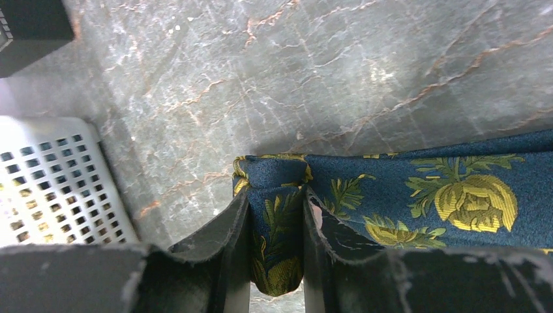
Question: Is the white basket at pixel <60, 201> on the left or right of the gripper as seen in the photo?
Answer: Left

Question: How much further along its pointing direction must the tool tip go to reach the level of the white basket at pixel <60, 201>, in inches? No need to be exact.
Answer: 2 inches

